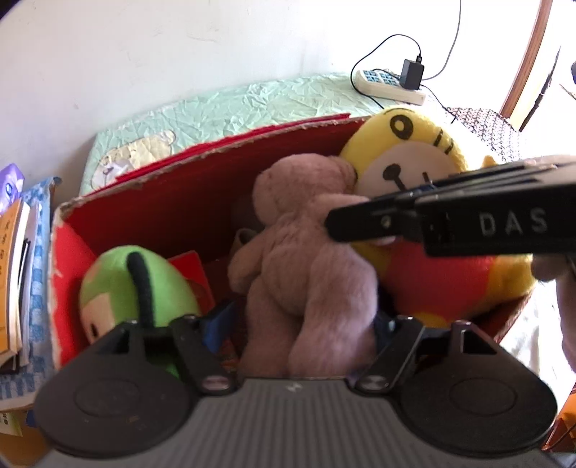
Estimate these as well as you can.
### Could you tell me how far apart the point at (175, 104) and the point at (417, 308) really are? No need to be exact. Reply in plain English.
It comes to 0.55 meters.

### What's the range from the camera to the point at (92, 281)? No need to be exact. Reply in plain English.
Close to 0.11 meters.

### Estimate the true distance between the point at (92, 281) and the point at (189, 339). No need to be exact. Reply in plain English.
It's about 0.08 meters.

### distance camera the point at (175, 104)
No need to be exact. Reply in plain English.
Roughly 0.46 meters.

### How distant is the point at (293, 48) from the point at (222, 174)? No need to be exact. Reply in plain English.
Best guess: 0.49 meters.

